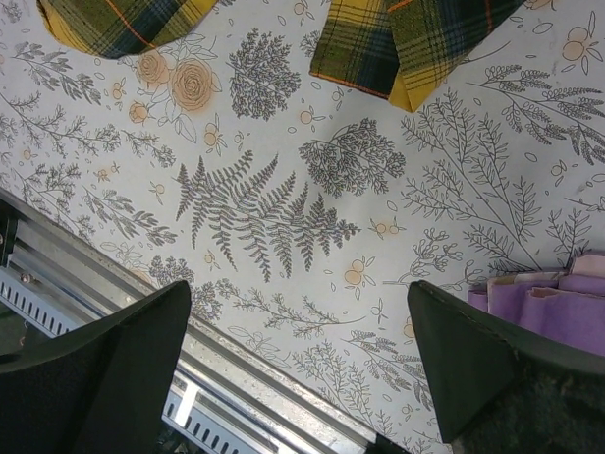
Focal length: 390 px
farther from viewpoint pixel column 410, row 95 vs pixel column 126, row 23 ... Pixel column 126, row 23
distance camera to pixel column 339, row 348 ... 305 millimetres
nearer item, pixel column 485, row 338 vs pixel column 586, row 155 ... Pixel column 485, row 338
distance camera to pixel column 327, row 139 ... 275 millimetres
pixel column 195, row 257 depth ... 333 millimetres
